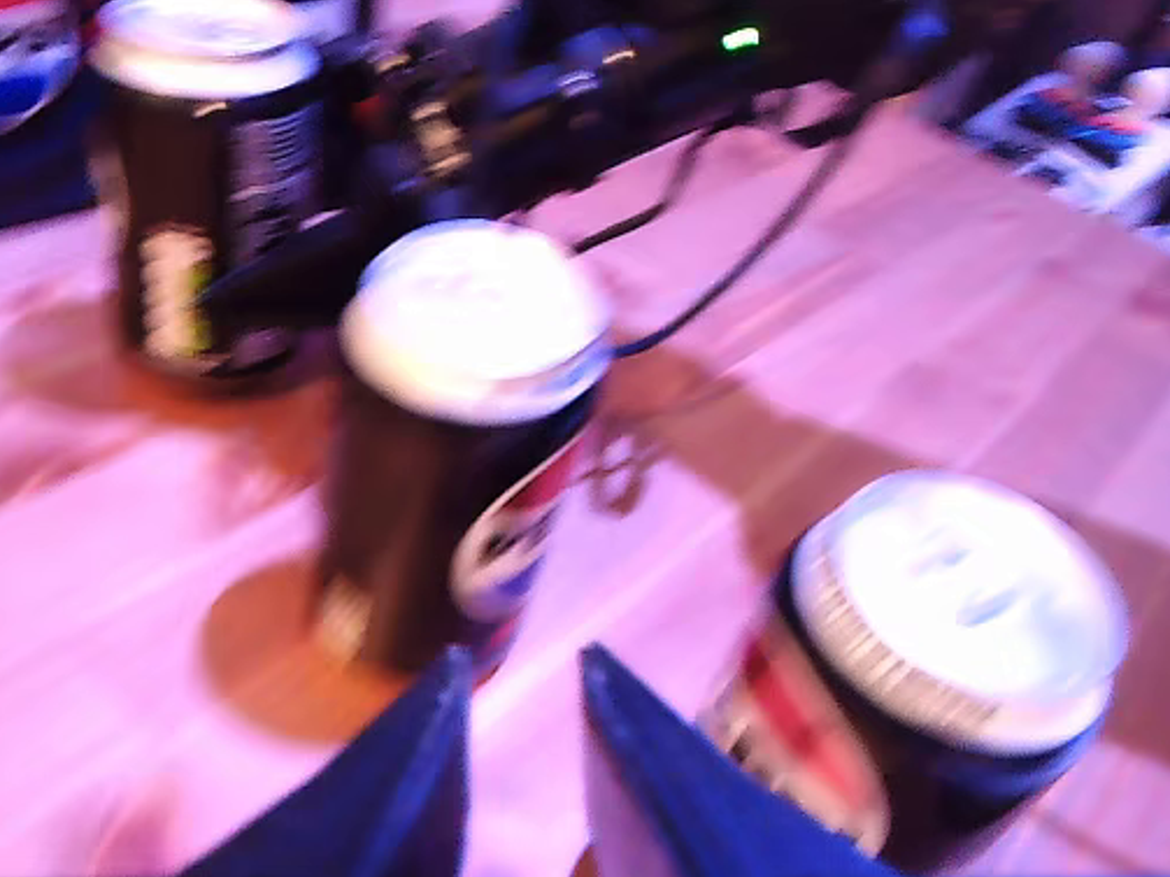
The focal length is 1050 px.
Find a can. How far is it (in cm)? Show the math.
Position in the image: (205, 164)
Edges: (94, 181), (317, 181)
Apparent span = 317 − 94 = 223 px
Physical span ≈ 6.8 cm
Depth = focal length × physical span / apparent span = 1050 × 6.8 / 223 = 32.0 cm
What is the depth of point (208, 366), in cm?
35.0
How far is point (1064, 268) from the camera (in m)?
0.575
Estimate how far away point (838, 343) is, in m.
0.475
